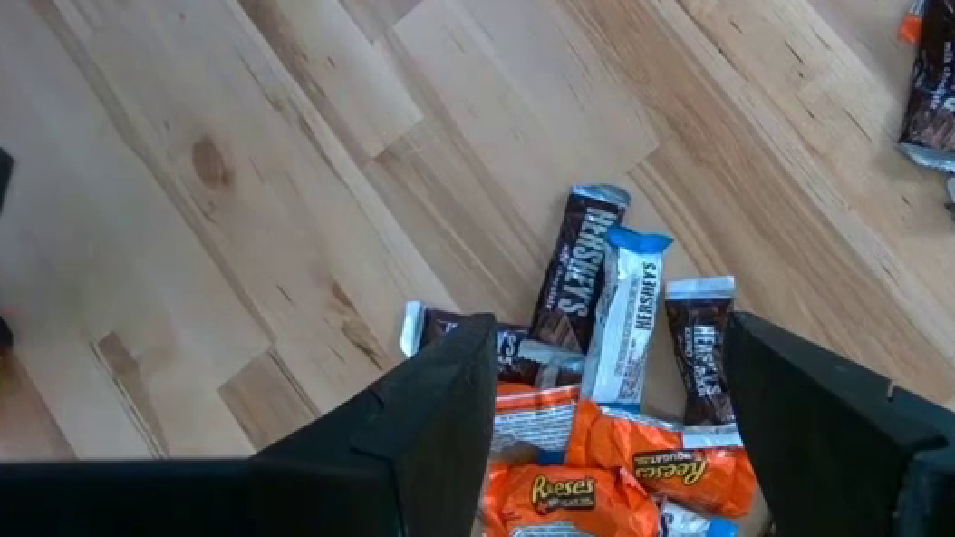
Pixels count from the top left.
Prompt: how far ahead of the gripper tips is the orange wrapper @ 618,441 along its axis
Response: around 113 mm

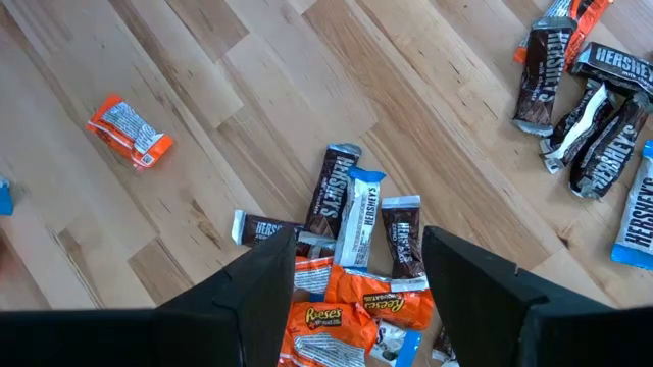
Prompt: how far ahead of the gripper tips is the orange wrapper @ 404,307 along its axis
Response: around 113 mm

